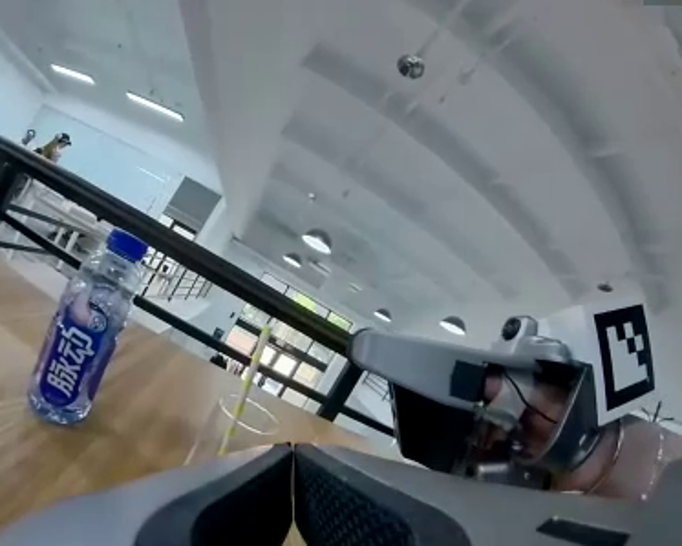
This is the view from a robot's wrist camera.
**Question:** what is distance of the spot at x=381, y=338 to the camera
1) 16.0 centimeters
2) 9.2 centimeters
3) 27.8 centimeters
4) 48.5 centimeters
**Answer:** 1

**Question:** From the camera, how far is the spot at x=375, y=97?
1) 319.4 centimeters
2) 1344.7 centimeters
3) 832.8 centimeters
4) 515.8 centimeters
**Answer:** 1

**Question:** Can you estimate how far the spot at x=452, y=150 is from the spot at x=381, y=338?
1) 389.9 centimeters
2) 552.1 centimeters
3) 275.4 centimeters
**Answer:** 1

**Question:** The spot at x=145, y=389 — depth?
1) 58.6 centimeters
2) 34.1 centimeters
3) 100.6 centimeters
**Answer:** 2

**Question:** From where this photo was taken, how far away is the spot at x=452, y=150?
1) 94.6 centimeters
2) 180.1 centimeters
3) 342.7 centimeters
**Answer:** 3

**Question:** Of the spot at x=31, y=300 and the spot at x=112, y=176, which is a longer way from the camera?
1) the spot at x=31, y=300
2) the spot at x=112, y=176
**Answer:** 2

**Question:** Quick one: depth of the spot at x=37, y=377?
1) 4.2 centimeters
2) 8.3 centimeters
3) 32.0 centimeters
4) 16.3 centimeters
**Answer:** 4

